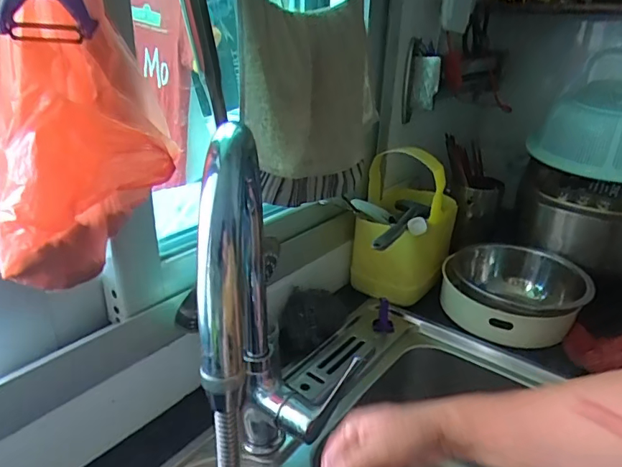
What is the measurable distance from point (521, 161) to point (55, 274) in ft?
3.259

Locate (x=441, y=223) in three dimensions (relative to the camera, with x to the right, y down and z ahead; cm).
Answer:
(21.8, -1.7, 78.2)

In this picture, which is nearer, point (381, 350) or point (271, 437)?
point (271, 437)

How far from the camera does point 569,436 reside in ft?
1.182

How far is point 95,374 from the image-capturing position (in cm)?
47.4

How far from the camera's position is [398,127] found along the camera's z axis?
2.544 feet

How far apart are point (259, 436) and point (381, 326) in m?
0.276

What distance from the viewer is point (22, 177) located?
32.2 centimetres

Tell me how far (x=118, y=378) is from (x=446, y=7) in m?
0.662

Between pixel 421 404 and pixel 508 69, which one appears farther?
pixel 508 69

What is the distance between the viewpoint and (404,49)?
694mm

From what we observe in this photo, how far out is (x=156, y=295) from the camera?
51.8 centimetres

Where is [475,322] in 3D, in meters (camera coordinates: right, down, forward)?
(0.243, 0.131, 0.695)

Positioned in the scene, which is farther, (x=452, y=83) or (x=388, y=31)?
(x=452, y=83)

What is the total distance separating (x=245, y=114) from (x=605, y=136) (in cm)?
59.5

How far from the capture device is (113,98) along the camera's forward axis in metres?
0.402

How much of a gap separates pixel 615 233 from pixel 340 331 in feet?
1.549

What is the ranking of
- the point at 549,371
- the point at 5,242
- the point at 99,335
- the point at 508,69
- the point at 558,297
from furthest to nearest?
the point at 508,69 → the point at 558,297 → the point at 549,371 → the point at 99,335 → the point at 5,242

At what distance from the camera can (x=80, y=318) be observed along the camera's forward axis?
19.48 inches

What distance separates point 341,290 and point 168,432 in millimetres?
366

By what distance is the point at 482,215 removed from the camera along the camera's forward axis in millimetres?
866

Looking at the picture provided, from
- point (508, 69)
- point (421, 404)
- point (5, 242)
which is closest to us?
point (5, 242)

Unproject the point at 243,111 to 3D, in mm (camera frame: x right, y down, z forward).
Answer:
(-71, -129, 497)
